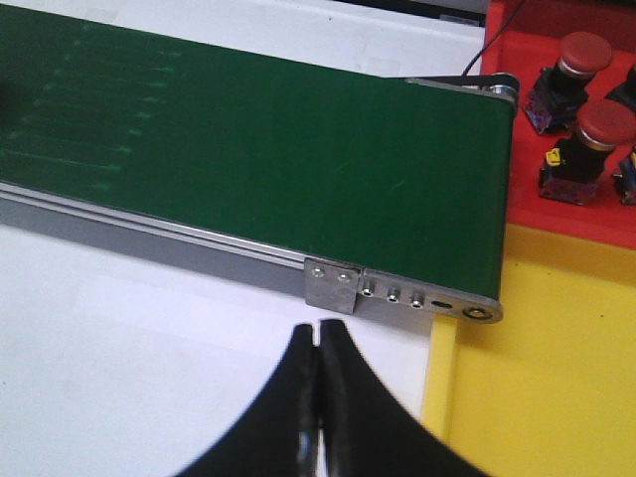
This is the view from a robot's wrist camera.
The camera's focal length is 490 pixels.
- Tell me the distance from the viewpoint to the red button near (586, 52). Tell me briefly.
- 35.6 cm from the camera.
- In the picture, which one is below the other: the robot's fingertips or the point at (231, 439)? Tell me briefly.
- The point at (231, 439) appears below the robot's fingertips in the picture.
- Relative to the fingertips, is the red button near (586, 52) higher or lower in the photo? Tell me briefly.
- The red button near (586, 52) is higher in the photo.
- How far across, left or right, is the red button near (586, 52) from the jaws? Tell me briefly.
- About 19.1 cm right, I think.
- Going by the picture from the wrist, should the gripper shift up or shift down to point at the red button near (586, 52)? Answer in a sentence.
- Shift up, then it points at the red button near (586, 52).
